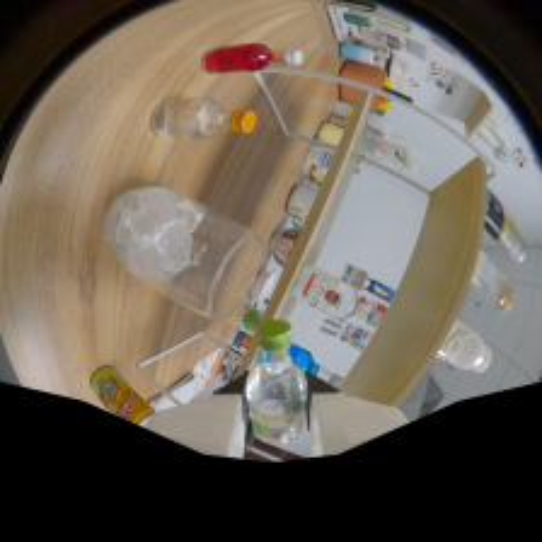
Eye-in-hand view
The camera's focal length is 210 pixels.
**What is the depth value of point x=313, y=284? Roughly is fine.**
Its depth is about 20 centimeters.

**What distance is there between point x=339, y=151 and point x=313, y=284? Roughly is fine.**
roughly 13 centimeters

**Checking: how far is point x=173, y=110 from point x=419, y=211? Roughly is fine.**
Around 225 centimeters.

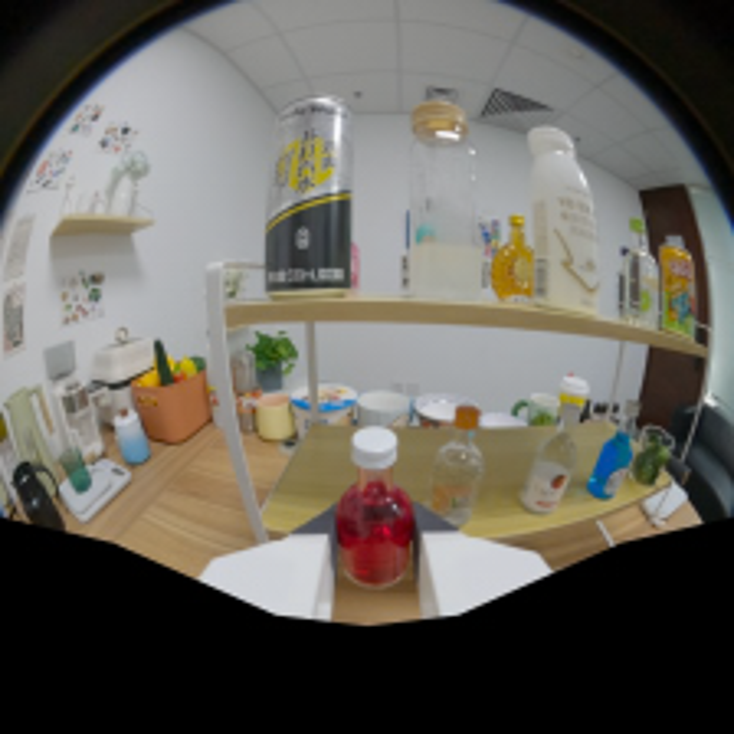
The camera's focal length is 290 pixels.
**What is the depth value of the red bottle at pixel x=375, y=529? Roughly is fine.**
Its depth is about 10 centimeters.

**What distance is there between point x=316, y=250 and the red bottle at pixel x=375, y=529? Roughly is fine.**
roughly 14 centimeters

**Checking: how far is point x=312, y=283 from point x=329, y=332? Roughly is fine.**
Around 190 centimeters.

